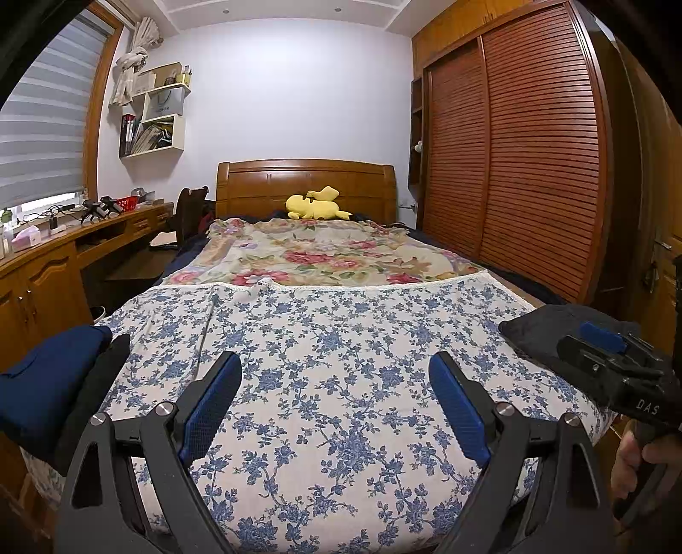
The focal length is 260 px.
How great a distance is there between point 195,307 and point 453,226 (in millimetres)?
1414

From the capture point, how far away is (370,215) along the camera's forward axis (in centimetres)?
204.5

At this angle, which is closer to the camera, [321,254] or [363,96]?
[321,254]

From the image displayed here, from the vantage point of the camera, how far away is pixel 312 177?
188.9cm

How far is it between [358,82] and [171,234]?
1.86 meters

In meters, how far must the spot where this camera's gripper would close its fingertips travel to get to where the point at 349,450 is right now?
0.25

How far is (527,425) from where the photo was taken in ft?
0.20

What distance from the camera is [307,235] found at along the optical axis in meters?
1.56

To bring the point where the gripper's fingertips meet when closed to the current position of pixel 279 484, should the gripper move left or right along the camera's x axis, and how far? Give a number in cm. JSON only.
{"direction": "left", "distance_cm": 6.5}

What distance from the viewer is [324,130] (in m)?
1.83

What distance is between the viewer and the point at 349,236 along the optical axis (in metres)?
1.60

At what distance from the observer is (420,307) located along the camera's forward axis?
721 mm

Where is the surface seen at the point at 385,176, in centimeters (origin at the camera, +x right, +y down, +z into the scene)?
(42.5, -90.7, 202.1)

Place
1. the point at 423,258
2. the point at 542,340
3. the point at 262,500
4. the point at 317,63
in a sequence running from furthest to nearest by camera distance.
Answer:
the point at 317,63 → the point at 423,258 → the point at 542,340 → the point at 262,500

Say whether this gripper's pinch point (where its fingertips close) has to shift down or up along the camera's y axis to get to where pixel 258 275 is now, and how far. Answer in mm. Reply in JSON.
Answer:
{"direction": "up", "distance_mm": 75}

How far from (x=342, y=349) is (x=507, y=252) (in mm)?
958

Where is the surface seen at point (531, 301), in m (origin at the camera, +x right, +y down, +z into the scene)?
(0.639, 0.047, 0.683)

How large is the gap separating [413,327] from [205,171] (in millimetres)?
1955

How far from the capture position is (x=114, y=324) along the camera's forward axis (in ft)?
1.74

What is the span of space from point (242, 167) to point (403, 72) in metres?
1.64

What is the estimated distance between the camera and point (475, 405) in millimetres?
77

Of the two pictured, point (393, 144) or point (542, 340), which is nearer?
point (542, 340)

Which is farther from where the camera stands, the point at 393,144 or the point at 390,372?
the point at 393,144

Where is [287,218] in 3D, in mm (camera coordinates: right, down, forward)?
(-315, -463, 1736)

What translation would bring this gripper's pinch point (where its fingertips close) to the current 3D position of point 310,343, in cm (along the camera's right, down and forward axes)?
(-5.0, 8.6, 42.4)

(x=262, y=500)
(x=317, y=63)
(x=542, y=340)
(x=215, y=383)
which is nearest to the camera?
(x=215, y=383)

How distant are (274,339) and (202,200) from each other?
4.324ft
